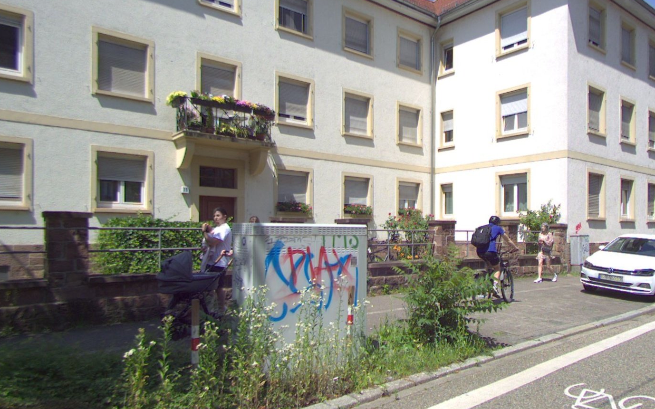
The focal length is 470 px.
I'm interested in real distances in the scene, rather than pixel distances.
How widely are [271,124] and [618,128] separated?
13114 mm

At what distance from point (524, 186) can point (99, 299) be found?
14726mm

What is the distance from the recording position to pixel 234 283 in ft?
15.8

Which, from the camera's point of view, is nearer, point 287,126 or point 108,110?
point 108,110

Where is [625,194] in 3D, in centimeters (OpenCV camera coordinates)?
(1230, -39, 1853)

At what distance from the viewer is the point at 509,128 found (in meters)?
17.4

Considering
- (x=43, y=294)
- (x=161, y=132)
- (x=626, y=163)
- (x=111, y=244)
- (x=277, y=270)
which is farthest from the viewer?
(x=626, y=163)

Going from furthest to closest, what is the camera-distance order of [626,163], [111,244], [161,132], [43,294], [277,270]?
1. [626,163]
2. [161,132]
3. [111,244]
4. [43,294]
5. [277,270]

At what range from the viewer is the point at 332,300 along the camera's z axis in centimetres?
929

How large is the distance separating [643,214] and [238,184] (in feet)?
53.5

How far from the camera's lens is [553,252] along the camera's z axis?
14.9 m

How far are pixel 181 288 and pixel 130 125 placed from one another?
8382mm

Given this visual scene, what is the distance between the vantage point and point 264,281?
15.1 feet

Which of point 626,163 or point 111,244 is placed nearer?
point 111,244

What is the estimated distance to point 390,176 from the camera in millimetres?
18687

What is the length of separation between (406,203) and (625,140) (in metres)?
8.89

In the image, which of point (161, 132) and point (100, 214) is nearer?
point (100, 214)

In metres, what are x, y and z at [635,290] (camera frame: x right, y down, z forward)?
(6.82, 1.82, 9.85)

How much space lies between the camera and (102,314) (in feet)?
23.7

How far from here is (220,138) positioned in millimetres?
13785

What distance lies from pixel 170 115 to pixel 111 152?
190 cm

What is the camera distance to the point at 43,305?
6767mm

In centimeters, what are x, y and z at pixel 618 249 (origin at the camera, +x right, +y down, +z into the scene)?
(705, 105, 1085)
